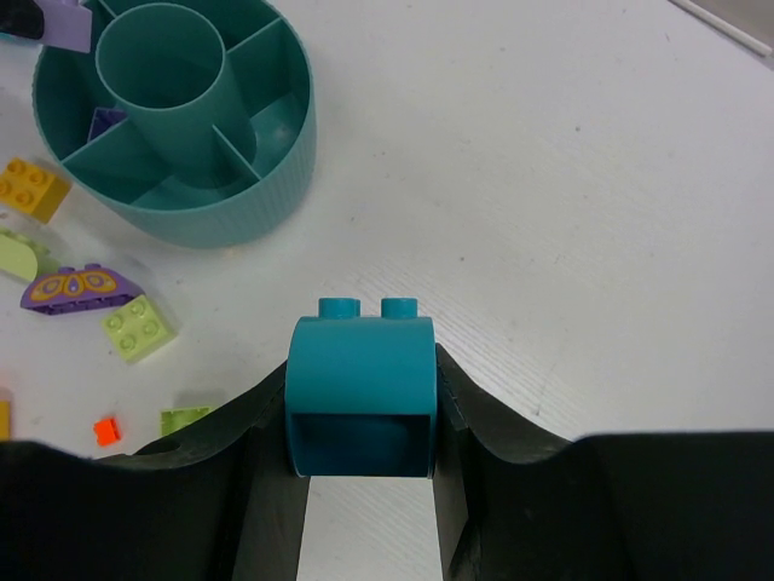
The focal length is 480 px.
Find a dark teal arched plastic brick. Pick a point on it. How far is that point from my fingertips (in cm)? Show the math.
Where the fingertips would meet: pixel (372, 355), depth: about 14.9 cm
Dark teal arched plastic brick: pixel (360, 404), depth: about 10.4 cm
Forward = object depth - fingertip depth = 10.4 - 14.9 = -4.5 cm
Right of the fingertips: about -0.1 cm
Down from the fingertips: about 0.5 cm
Straight-line distance = sqrt(forward^2 + right^2 + down^2) = sqrt((-4.5)^2 + (-0.1)^2 + 0.5^2) = 4.5 cm
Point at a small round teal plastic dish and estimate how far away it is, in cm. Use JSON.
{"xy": [206, 166], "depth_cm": 29.2}
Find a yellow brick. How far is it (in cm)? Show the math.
Position in the image: (30, 188)
Edge pixels: (21, 211), (41, 168)
Apparent size = sqrt((41 - 21)^2 + (211 - 168)^2) = 47 px
True size: about 3.1 cm
Distance from the camera = focal length * true size / apparent size = 480 * 3.1 / 47 = 31.7 cm
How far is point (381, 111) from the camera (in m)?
0.378
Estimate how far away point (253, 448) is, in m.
0.076
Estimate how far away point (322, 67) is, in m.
0.380
